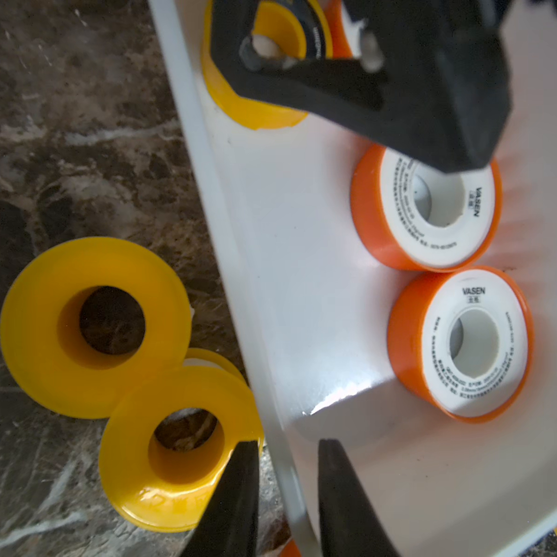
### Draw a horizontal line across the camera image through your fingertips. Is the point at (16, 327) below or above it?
In the camera image, the point at (16, 327) is above the fingertips.

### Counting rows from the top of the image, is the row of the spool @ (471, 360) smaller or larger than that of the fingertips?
The row number is smaller for the spool @ (471, 360).

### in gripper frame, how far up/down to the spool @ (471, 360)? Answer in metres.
The gripper should go 0.022 metres down.

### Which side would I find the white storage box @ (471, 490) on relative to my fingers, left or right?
Confirmed: right.

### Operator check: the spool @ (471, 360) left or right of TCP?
Hmm, right.

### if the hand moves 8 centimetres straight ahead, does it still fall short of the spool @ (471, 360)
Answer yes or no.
no

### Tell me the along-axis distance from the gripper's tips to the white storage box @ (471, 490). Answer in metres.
0.016 metres forward.

